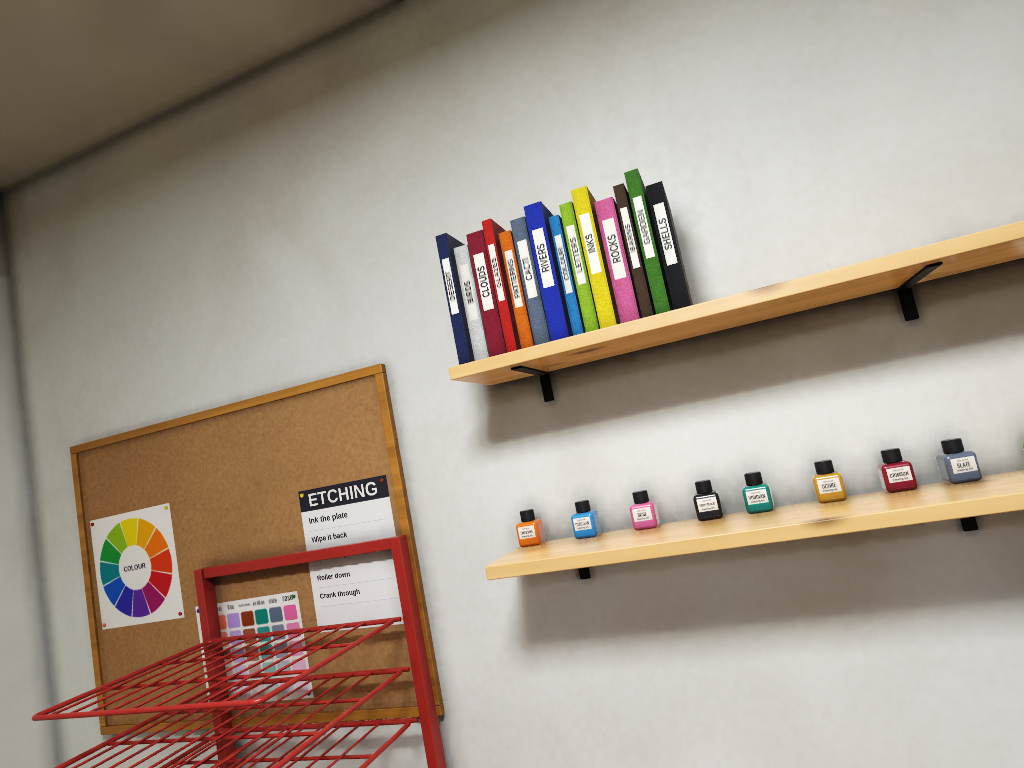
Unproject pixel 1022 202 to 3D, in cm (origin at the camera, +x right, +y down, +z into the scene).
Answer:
(70.0, -24.9, 85.3)

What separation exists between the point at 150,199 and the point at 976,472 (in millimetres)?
1629

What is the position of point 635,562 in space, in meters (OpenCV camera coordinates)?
(0.199, 0.288, 1.004)

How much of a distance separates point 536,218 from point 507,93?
0.337 meters

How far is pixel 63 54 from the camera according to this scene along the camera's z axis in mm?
1171

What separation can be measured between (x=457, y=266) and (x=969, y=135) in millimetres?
758

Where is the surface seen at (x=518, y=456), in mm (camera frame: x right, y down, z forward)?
(11, 126, 1079)

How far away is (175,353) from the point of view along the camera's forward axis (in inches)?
53.31

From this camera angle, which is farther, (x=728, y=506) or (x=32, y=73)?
(x=32, y=73)

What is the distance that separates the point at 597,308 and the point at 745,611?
51.3 centimetres

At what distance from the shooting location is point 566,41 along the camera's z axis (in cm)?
108.6

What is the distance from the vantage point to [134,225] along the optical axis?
55.67 inches

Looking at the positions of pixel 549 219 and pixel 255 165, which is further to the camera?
pixel 255 165

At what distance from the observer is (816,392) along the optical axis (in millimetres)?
927

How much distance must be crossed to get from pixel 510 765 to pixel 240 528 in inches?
26.91

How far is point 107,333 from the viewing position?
1.426 m

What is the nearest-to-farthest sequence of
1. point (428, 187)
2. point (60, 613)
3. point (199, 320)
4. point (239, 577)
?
point (428, 187) → point (239, 577) → point (199, 320) → point (60, 613)

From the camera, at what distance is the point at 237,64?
1.286m

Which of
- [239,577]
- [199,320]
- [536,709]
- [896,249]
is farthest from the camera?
[199,320]

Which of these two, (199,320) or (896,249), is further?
(199,320)

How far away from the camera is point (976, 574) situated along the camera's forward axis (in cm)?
85.0

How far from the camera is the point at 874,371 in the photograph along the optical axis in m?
0.903

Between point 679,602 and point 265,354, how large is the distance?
0.916 meters
